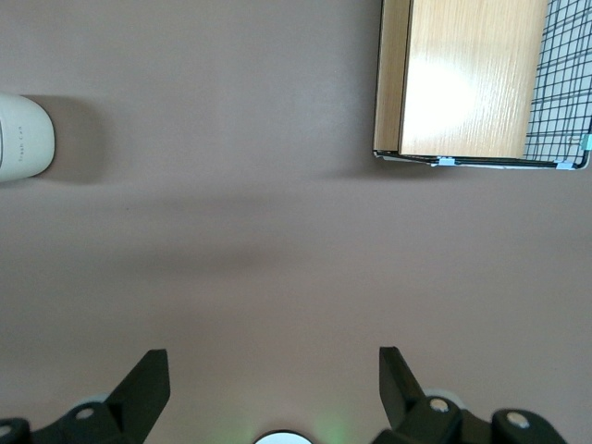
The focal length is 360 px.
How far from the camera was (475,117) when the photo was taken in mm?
430

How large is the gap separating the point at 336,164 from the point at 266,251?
0.625 feet

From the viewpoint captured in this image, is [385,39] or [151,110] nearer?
[385,39]

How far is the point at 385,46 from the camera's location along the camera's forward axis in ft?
1.741

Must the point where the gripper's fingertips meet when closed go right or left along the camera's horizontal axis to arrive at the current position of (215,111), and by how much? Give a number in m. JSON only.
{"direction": "left", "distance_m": 0.126}

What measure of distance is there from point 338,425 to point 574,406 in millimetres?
479

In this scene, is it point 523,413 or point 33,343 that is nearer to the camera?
point 523,413

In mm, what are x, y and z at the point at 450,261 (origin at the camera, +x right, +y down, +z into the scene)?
(270, 69, 636)

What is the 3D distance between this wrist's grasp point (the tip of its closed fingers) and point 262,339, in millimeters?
531

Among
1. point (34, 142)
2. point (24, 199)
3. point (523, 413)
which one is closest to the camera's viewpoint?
point (523, 413)

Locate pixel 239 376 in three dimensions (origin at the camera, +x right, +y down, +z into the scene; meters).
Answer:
(-0.116, 0.293, 0.673)

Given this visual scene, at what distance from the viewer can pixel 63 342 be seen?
0.646 metres

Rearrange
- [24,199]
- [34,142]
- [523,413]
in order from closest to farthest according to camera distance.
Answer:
1. [523,413]
2. [34,142]
3. [24,199]

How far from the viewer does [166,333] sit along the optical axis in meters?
0.650

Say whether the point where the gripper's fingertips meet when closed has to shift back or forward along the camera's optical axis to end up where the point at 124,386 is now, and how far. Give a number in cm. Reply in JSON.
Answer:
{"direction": "back", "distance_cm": 4.4}

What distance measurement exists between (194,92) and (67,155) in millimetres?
235

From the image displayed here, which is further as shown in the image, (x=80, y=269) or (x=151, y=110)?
(x=80, y=269)

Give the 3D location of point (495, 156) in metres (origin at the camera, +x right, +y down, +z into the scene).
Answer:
(0.242, -0.082, 0.439)

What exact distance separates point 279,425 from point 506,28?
74.6 centimetres

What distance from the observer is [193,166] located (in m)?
0.587

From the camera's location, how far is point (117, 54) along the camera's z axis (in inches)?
21.49

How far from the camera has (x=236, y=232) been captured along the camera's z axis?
2.012ft

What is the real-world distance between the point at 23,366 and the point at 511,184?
93.7 cm

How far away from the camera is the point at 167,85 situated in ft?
1.832

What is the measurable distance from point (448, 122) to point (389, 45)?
6.59 inches

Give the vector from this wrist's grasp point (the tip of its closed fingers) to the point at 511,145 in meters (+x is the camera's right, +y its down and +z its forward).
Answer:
(0.272, -0.149, 0.284)

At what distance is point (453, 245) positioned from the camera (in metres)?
0.630
